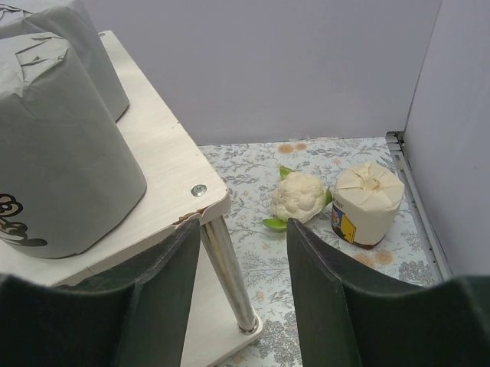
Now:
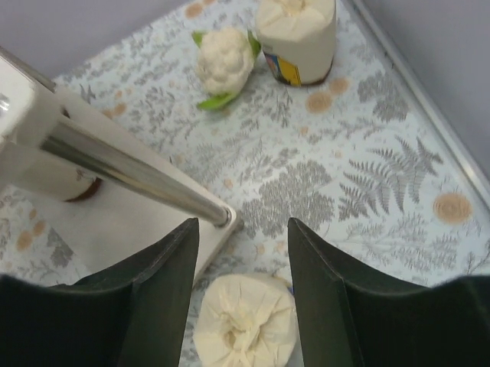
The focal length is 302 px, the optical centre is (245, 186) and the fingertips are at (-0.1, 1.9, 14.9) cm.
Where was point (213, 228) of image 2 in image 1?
[237, 330]
